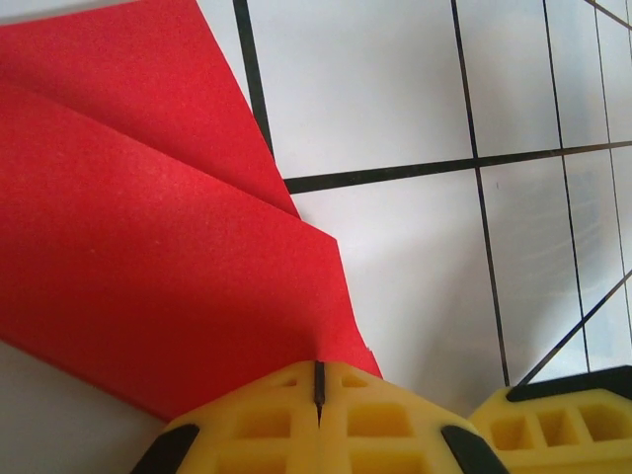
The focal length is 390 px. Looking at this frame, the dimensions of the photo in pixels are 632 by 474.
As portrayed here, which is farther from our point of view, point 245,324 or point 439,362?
point 439,362

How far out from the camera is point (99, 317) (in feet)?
0.207

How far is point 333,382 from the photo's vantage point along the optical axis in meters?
0.079

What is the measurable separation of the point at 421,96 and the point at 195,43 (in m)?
0.083

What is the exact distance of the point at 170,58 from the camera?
0.075 metres

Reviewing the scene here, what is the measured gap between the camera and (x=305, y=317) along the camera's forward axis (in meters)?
0.090

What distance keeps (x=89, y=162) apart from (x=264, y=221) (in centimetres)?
3.4

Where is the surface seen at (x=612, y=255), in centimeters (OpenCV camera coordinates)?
(21.3, 1.1, 27.5)

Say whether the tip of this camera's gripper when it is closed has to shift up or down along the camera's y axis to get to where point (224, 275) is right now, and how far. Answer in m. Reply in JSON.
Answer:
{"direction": "up", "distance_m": 0.027}

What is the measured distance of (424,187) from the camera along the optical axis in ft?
0.438

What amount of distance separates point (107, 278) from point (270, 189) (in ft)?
0.128

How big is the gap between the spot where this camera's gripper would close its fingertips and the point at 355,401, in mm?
23

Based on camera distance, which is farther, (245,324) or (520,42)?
(520,42)

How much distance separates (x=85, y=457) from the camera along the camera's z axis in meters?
0.067

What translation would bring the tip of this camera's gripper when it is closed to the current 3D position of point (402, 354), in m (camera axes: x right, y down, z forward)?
(0.026, 0.002, 0.028)

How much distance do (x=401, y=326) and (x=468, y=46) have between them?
11.7 centimetres

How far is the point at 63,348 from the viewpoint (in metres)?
0.061

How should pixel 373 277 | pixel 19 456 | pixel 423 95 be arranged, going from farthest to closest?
pixel 423 95, pixel 373 277, pixel 19 456

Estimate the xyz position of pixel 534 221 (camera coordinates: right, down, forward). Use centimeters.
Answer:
(10.9, -0.9, 19.1)

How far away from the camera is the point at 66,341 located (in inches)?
2.38

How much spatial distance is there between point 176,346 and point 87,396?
1.7 centimetres

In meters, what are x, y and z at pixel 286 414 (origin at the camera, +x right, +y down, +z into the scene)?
(-0.005, 0.032, 0.070)

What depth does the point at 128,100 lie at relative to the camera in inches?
2.74

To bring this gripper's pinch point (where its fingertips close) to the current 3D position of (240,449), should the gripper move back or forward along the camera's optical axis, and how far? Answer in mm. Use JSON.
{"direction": "back", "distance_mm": 35}

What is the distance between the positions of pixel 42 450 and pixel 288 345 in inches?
1.84

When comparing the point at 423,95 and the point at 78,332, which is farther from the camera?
the point at 423,95

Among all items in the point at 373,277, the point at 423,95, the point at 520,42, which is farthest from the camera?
the point at 520,42
